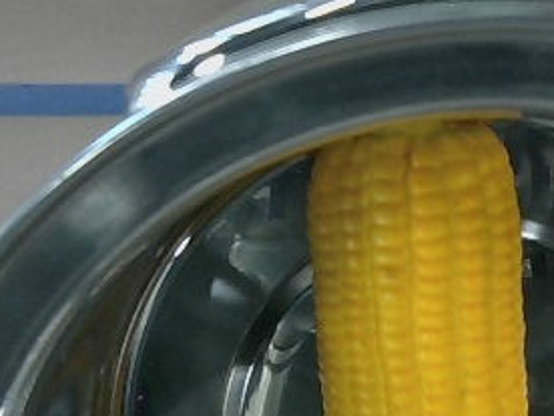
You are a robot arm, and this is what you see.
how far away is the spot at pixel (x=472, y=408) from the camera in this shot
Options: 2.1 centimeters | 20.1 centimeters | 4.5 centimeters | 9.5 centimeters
20.1 centimeters
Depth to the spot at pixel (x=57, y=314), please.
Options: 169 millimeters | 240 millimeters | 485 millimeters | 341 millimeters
169 millimeters
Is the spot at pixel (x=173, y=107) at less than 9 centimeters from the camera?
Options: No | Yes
No
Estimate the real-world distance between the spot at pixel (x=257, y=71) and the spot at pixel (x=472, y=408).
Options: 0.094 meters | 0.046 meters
0.094 meters
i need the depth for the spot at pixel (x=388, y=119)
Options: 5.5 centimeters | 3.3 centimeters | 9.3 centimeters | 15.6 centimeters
15.6 centimeters
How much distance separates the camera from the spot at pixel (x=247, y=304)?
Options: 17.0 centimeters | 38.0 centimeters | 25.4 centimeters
25.4 centimeters
